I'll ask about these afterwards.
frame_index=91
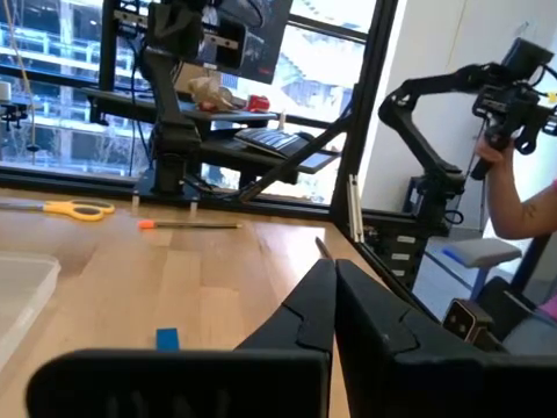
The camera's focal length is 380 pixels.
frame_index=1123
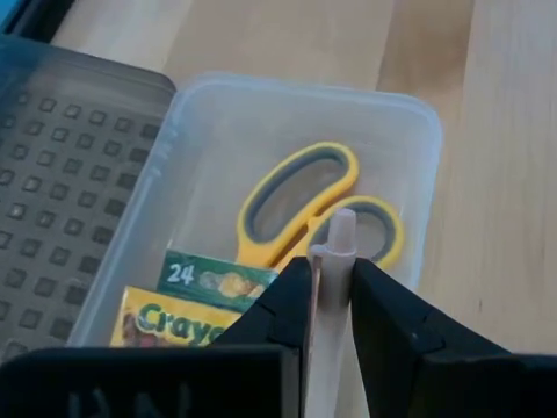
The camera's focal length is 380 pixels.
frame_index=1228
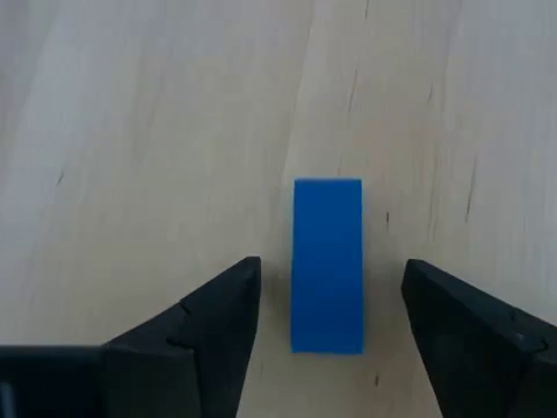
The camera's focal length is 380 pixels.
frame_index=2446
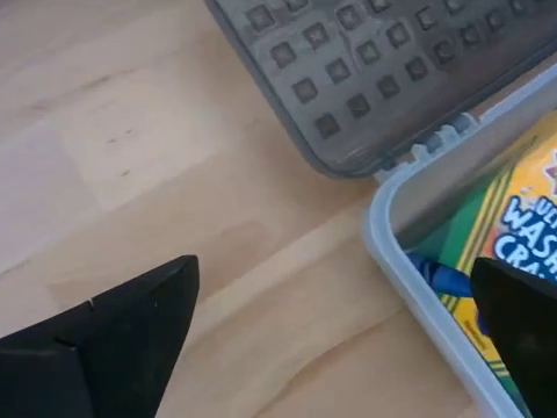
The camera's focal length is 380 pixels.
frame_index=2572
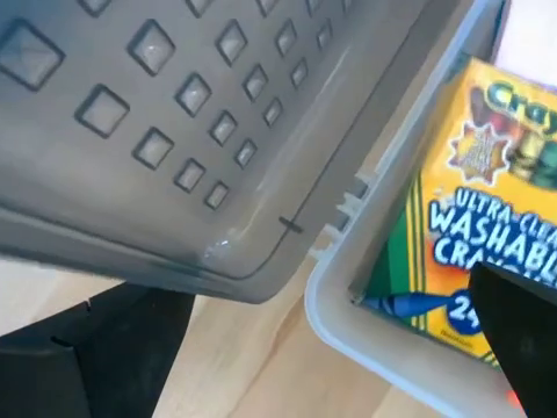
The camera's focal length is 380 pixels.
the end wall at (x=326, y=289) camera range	162 mm.
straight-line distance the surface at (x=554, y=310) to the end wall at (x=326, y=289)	99 mm.
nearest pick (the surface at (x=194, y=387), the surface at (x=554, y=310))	The surface at (x=554, y=310).
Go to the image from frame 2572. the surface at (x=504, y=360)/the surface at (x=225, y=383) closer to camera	The surface at (x=504, y=360).
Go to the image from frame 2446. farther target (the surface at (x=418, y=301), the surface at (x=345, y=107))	The surface at (x=345, y=107).
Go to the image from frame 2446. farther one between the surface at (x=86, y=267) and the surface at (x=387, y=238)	The surface at (x=86, y=267).
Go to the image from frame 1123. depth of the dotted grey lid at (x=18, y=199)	225 mm.
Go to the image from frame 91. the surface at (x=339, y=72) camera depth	3347 mm.
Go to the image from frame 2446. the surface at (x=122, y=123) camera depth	153 mm.
